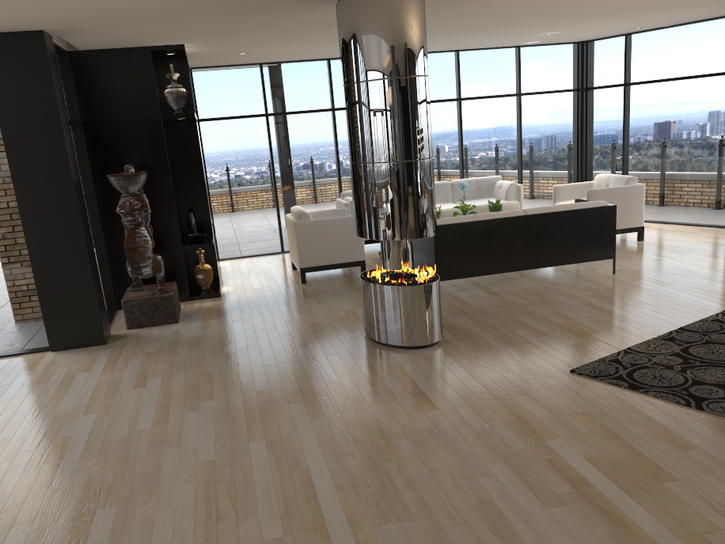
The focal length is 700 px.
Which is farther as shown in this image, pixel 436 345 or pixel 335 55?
pixel 335 55

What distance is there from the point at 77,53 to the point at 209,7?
8.12 ft

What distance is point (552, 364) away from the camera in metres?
5.01

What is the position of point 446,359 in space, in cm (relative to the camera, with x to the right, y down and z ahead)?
(64, 67, 533)

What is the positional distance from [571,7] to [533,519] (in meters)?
5.88

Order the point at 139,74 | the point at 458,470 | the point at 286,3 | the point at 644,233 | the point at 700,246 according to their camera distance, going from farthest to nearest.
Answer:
1. the point at 644,233
2. the point at 700,246
3. the point at 139,74
4. the point at 286,3
5. the point at 458,470

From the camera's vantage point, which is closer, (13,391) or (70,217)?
(13,391)

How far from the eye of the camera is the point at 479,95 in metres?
11.1

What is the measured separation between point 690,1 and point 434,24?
2733 mm

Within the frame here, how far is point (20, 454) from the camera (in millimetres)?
4258

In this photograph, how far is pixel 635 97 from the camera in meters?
10.7

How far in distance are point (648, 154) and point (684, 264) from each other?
3366 mm

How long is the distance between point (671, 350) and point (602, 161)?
686 centimetres

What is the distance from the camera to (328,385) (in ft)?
16.4

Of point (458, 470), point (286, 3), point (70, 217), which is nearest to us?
point (458, 470)

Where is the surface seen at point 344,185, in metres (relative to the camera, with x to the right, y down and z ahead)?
(-0.27, -1.31, 10.88)

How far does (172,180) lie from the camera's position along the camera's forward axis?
8.06 metres

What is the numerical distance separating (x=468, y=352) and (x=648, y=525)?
8.41 ft

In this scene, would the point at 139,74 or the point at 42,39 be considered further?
the point at 139,74

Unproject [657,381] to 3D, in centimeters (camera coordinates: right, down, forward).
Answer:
(192, 71, 449)

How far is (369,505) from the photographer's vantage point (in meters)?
3.31

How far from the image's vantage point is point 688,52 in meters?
9.86

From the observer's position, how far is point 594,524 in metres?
2.99
